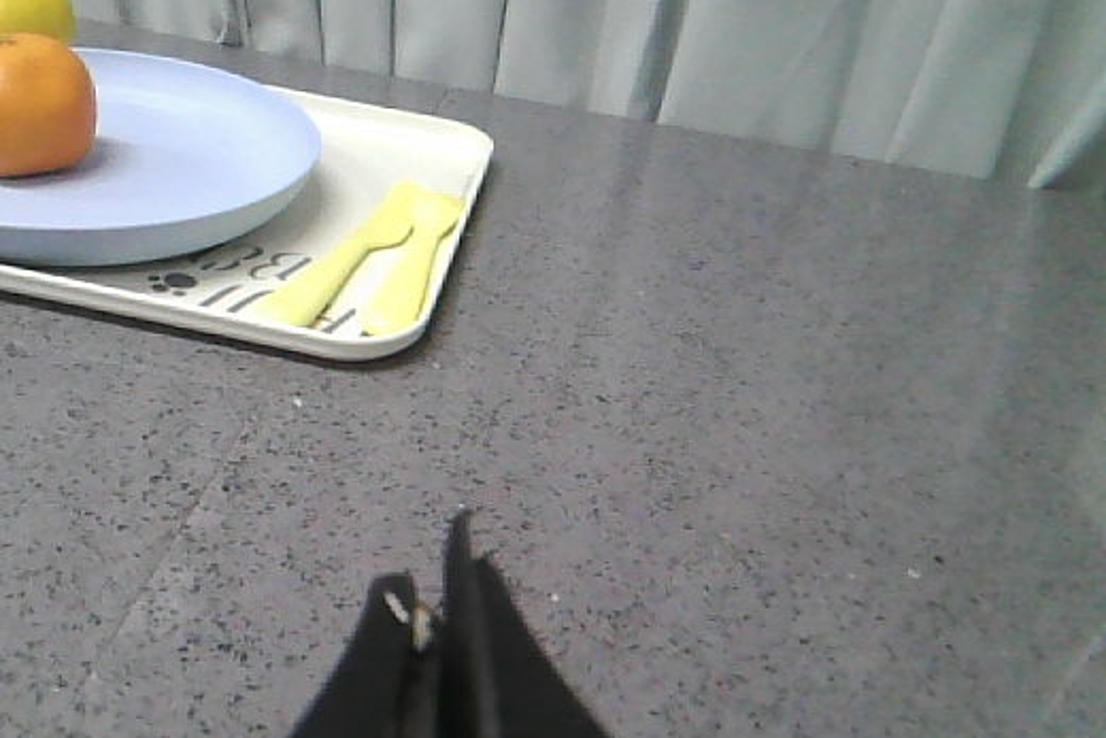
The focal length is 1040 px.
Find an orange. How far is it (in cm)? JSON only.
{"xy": [7, 96], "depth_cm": 45.2}
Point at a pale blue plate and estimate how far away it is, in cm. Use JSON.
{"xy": [200, 156], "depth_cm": 54.9}
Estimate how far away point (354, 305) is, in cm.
43.3
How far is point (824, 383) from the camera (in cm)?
43.2
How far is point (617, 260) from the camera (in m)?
0.51
